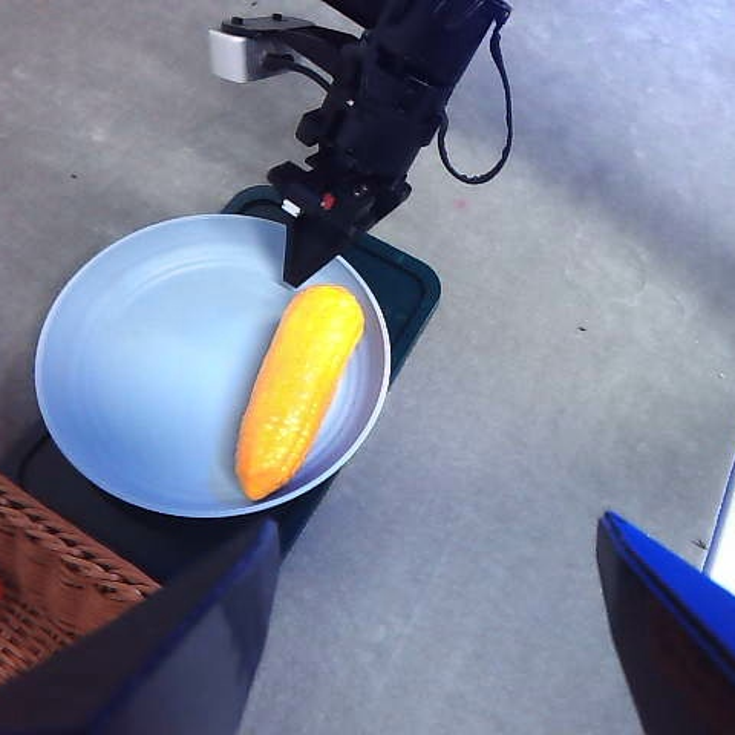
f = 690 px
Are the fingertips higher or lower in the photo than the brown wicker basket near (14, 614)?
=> Higher.
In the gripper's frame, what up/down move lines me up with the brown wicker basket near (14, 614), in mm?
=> Down: 171 millimeters.
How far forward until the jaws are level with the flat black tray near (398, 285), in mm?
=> 377 millimeters.
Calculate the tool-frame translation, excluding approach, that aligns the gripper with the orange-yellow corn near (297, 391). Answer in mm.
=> Left: 86 millimeters and down: 88 millimeters.
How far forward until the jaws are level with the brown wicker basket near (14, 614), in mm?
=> 184 millimeters.
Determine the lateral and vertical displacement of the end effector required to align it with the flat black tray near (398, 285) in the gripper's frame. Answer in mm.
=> Left: 31 millimeters and down: 46 millimeters.
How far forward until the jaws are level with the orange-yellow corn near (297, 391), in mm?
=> 280 millimeters.
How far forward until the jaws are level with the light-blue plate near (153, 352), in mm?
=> 312 millimeters.
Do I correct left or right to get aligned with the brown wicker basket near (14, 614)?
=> Left.
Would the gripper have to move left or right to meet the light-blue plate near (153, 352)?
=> Left.
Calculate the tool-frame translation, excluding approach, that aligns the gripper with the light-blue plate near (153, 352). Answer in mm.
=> Left: 182 millimeters and down: 74 millimeters.
